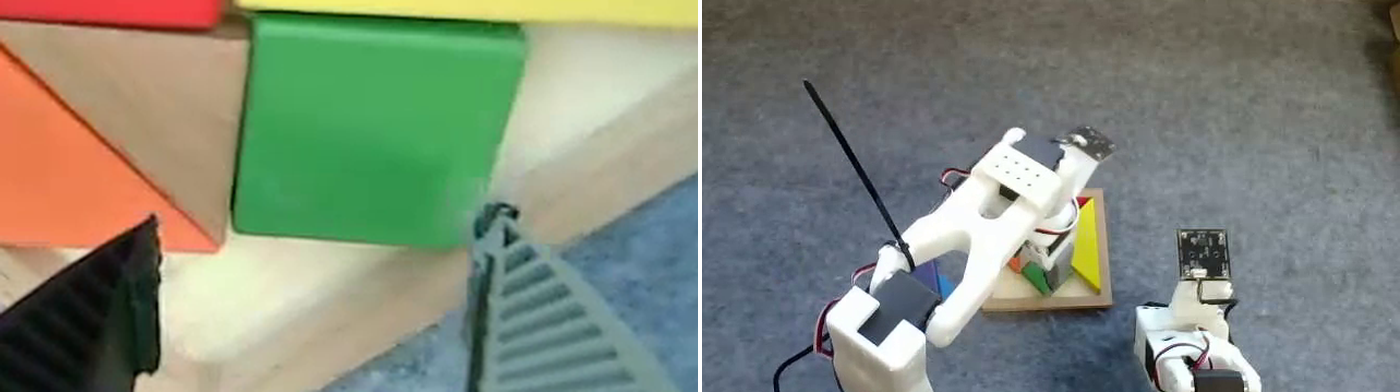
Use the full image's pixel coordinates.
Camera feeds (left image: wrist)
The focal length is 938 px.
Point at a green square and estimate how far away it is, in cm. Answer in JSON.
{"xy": [373, 122], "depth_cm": 12.5}
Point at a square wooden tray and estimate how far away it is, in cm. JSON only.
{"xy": [270, 361], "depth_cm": 15.7}
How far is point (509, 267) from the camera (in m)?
0.11
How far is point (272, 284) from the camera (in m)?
0.15
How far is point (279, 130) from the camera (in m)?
0.13
